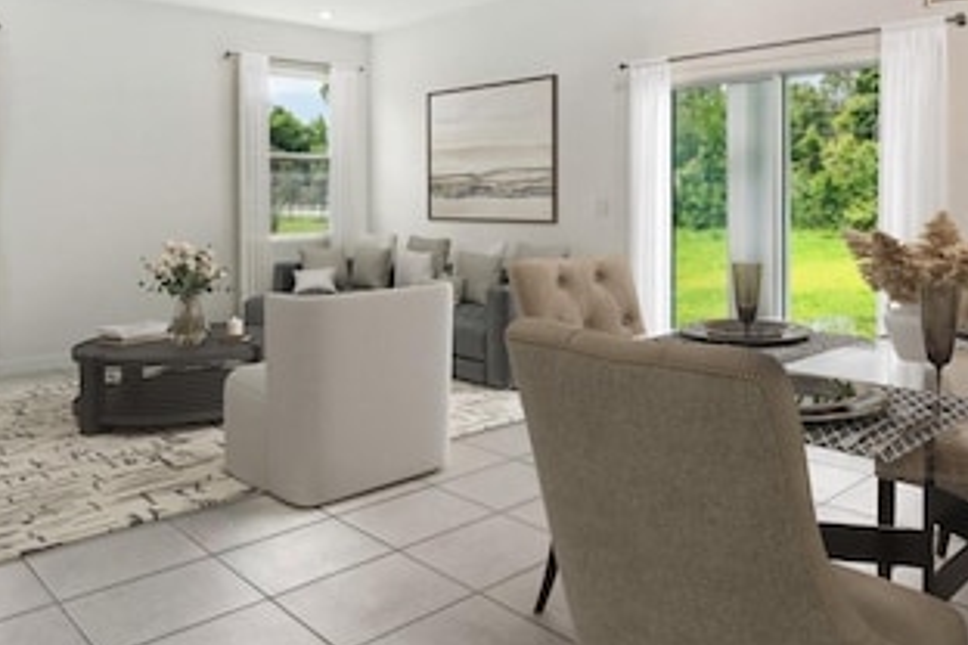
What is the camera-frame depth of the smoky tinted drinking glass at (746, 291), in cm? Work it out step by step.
Edges: (746, 259), (746, 332)
True size parallel to the image plane ≈ 19.4 cm
Size in pixels = 332 − 259 = 73 px
Focal length ≈ 830 px
Distance = focal length × true size ÷ size in pixels = 830 × 19.4 ÷ 73 = 220.6 cm
